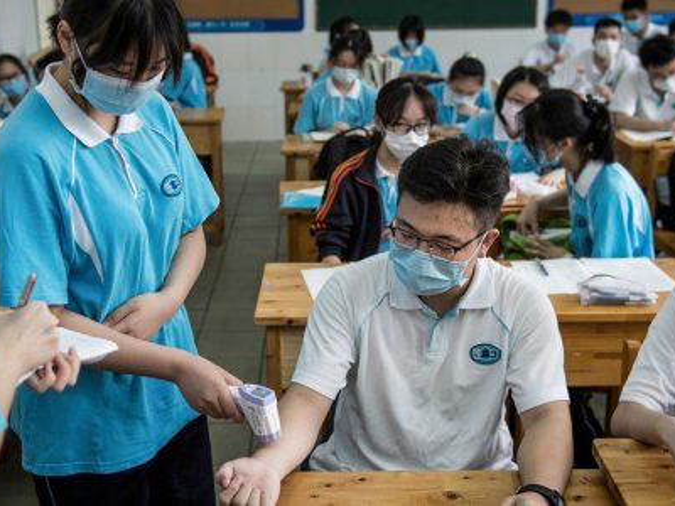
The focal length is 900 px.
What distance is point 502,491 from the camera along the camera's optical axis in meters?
1.43

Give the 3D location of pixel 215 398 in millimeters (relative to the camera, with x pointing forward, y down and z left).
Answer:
(1441, 234, 197)

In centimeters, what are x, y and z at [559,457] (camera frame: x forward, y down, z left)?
(148, 34, -36)

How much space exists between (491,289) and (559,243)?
1.61 m

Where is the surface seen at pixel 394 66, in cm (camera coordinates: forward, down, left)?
(588, -122, -37)

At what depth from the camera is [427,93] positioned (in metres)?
3.13

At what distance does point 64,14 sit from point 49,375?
0.67 m

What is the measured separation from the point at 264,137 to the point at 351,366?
24.8 ft

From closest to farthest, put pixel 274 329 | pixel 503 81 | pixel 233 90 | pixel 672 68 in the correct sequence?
pixel 274 329 < pixel 503 81 < pixel 672 68 < pixel 233 90

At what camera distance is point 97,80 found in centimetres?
142

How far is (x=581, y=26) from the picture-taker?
8926 mm

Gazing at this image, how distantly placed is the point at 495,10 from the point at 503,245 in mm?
6071

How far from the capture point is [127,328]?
1.51 meters

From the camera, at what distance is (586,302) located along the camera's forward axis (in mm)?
2430

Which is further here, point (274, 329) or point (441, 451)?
point (274, 329)

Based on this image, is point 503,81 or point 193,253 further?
point 503,81

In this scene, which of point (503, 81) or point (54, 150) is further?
point (503, 81)

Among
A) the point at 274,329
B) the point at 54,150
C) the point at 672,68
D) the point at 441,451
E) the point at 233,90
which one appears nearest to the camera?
the point at 54,150

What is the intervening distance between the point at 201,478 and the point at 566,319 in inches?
42.8

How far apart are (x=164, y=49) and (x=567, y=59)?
6.69m

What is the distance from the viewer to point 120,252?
149cm

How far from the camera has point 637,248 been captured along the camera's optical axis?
2.87 meters

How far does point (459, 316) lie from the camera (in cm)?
170
